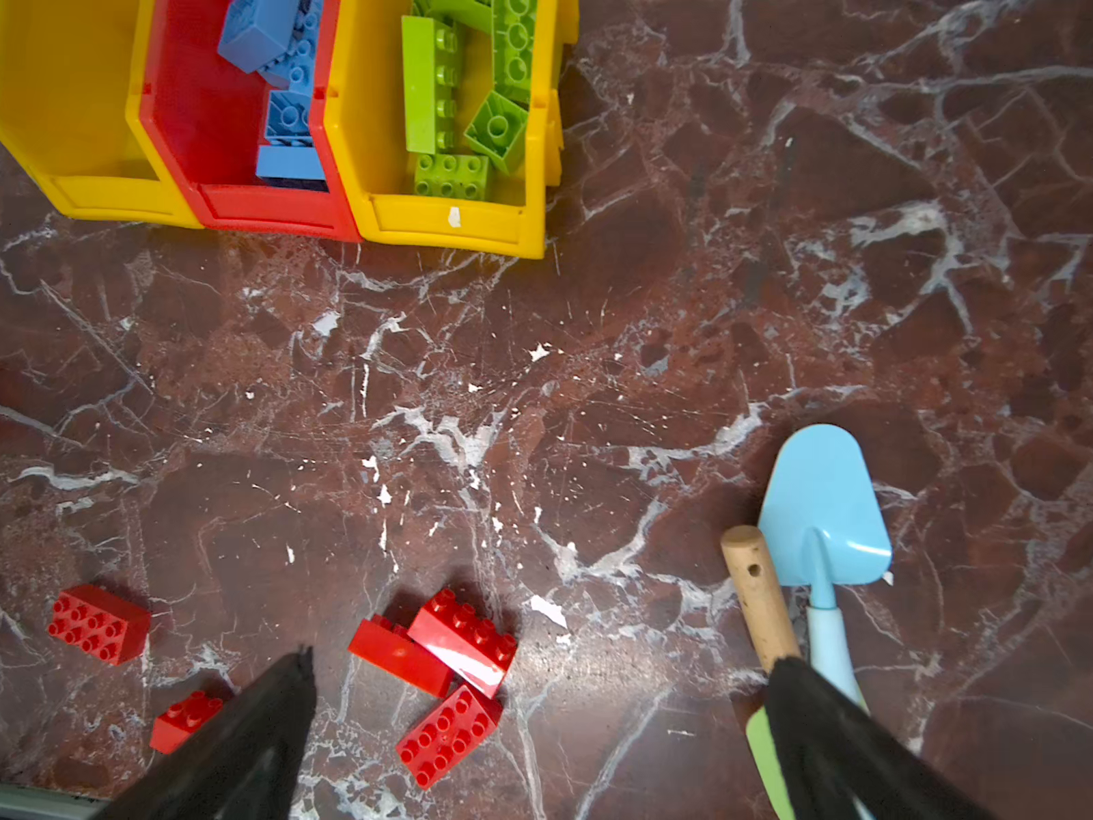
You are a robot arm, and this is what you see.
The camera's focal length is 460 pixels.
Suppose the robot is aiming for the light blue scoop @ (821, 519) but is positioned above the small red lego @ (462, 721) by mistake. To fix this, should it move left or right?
right
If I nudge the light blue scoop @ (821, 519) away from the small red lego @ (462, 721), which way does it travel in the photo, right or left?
right
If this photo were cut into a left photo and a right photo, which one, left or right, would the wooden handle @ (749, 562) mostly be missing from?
left
